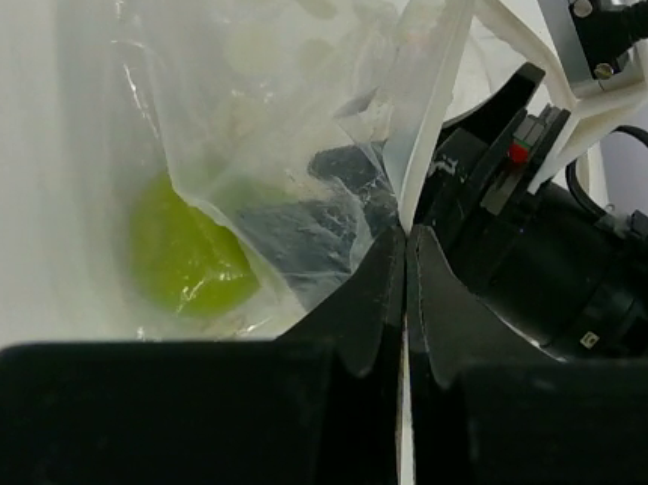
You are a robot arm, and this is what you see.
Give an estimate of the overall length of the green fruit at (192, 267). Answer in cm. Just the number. 7.2
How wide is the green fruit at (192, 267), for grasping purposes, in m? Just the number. 0.049
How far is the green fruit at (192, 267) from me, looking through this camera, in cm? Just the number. 30.6
